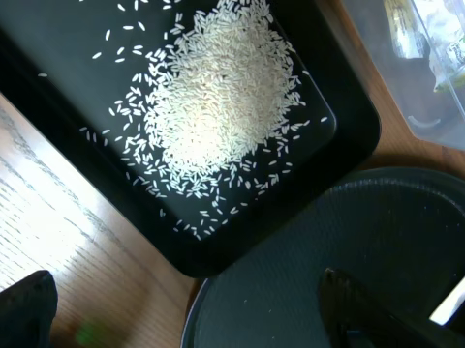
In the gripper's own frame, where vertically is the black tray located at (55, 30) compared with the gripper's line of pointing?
up: 6.7 centimetres
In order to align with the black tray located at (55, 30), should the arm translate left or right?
left
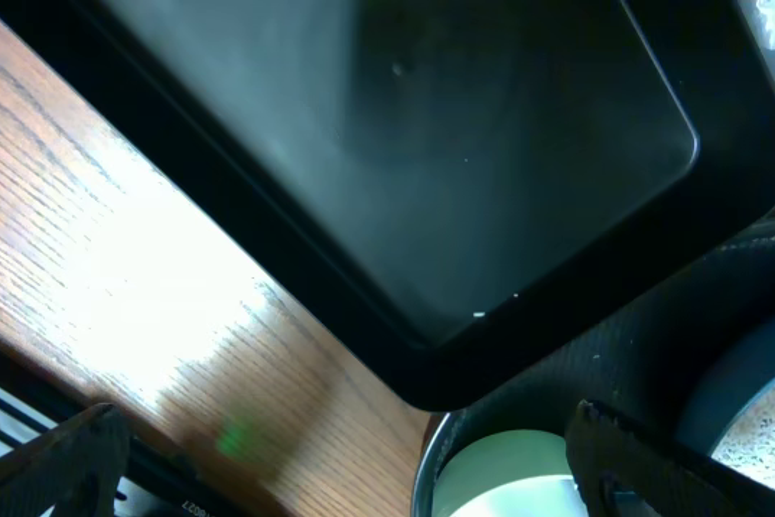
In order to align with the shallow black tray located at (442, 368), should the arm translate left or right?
right
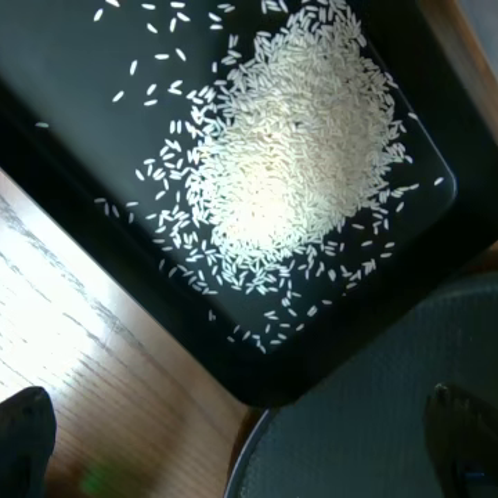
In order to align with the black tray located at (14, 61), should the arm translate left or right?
left
